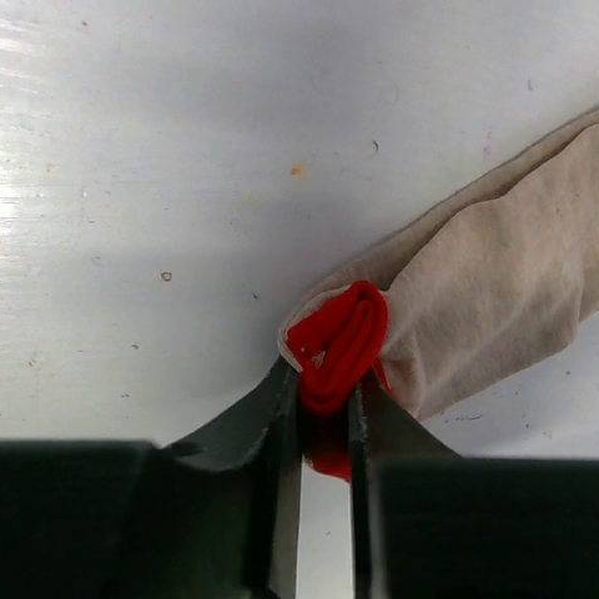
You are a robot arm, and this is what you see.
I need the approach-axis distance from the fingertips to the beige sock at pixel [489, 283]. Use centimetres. 2.5 cm.
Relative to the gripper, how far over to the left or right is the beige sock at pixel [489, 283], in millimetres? 51 mm right.
